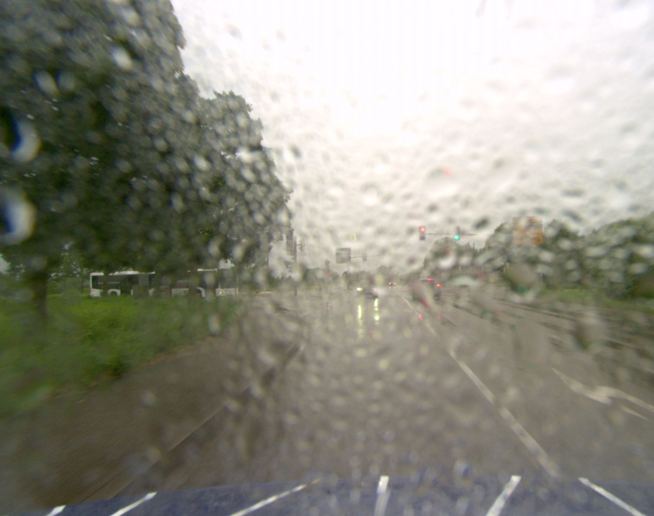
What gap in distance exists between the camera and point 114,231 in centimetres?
686

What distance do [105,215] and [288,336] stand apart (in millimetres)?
5249

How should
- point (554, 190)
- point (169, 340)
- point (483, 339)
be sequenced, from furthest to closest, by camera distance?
point (554, 190) → point (483, 339) → point (169, 340)

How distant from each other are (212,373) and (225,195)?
11.5 meters

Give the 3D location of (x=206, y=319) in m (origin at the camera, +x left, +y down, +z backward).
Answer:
(3.66, 1.96, -12.82)

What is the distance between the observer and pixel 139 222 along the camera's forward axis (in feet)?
28.7

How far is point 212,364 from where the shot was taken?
284 inches

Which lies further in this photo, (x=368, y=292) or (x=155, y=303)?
(x=368, y=292)

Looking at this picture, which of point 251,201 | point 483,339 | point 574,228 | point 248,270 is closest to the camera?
point 483,339

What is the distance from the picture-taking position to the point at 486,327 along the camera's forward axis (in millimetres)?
11652

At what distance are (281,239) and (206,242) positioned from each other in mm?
3157

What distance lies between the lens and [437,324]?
1262 centimetres

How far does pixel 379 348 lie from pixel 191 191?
195 inches

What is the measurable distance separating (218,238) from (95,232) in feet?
33.0

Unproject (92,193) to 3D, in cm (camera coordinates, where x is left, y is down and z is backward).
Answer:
(342, -94, -651)

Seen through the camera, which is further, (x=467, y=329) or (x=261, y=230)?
(x=261, y=230)

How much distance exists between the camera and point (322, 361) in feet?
26.0

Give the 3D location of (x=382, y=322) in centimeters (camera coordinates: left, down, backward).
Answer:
(-208, 234, -1379)

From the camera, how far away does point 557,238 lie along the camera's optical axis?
58.8 m

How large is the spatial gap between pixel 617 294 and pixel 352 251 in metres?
48.8

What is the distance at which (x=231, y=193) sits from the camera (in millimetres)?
17139

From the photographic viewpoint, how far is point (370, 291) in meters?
32.8

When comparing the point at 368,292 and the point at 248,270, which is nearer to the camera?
the point at 368,292
